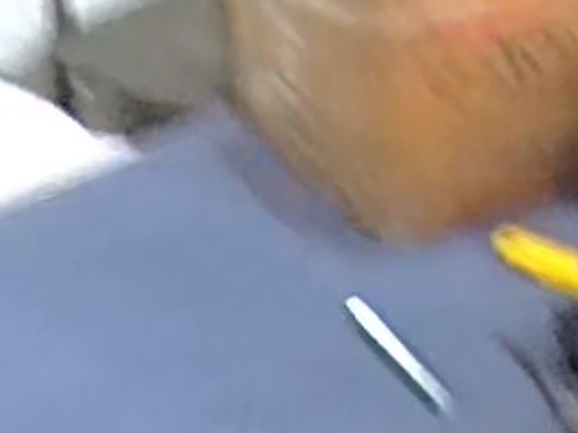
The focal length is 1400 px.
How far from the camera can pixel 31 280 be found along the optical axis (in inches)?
32.71

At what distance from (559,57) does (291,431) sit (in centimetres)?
32.4

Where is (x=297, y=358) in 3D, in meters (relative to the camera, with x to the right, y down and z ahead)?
(0.005, 0.077, 0.763)

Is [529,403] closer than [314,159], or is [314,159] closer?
[529,403]

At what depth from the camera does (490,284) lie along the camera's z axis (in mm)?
853

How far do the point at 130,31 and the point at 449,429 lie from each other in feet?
5.690

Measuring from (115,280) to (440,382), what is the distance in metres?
0.198

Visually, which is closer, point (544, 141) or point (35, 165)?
point (544, 141)

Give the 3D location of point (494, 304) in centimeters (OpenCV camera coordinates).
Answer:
(12.3, 5.2, 83.3)

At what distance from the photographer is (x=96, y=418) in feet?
2.467

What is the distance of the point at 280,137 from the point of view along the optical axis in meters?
1.016

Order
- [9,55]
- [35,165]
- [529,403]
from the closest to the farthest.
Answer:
[529,403] → [35,165] → [9,55]

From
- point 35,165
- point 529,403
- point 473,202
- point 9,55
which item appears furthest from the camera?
point 9,55

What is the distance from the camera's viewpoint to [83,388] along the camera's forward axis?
77.0 cm

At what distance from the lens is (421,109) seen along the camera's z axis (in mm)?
896

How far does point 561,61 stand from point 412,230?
0.485 feet

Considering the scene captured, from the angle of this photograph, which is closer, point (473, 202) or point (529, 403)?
point (529, 403)

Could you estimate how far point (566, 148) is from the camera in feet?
3.199

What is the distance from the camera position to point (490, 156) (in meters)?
0.925

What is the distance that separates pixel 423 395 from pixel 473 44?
0.800 feet

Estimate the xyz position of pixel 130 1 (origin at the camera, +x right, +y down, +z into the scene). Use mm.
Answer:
(-267, -365, 2374)

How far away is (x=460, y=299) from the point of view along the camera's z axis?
842 mm

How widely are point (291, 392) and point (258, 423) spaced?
0.025 meters
